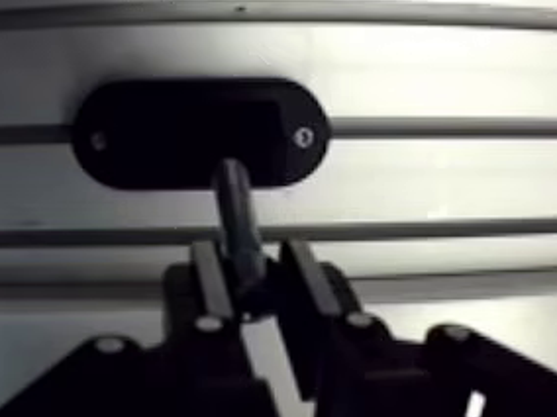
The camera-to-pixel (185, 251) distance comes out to 333 mm.
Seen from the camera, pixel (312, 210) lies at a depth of 332 mm.
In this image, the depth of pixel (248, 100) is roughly 291 mm.
